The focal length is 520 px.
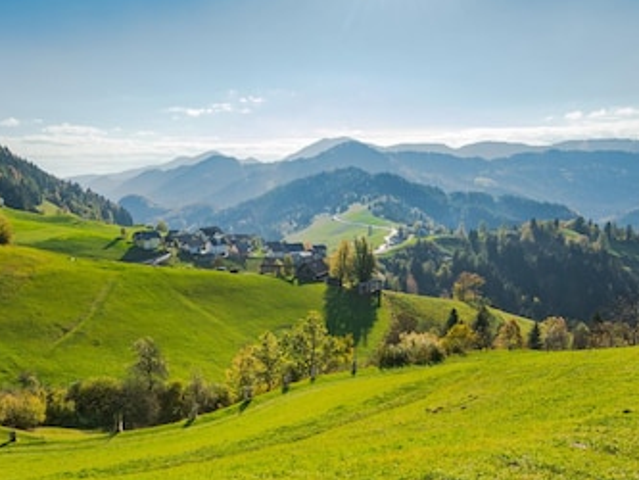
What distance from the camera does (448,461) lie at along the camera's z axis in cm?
2264

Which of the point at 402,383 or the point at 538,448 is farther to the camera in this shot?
the point at 402,383

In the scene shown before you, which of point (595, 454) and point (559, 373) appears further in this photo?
point (559, 373)

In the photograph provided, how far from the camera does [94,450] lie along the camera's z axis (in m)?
43.1

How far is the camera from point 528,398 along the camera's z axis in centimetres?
4136

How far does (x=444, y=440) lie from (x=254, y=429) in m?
18.6

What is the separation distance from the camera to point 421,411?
4261 cm

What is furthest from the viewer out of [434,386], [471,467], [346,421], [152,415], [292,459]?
[152,415]

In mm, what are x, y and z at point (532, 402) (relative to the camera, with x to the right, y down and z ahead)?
(14957, 12115, 40088)

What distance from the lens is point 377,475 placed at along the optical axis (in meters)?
20.5

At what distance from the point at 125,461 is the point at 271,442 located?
35.3ft

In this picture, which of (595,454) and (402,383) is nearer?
(595,454)

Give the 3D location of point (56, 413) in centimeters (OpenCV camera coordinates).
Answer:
(-4051, 2706, 7221)

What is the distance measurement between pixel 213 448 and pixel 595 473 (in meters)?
24.2

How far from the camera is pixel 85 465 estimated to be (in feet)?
108

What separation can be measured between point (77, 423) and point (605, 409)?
68650 millimetres

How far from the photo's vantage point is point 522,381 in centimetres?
4867

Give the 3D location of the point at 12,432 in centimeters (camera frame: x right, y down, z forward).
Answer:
(-3523, 2238, 5286)

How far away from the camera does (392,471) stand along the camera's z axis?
21158mm

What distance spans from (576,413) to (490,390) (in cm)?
1195

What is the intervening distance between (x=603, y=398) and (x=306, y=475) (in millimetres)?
26549

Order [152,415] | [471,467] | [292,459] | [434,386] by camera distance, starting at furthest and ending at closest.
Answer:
[152,415], [434,386], [292,459], [471,467]

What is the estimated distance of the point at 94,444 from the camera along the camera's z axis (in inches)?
1882
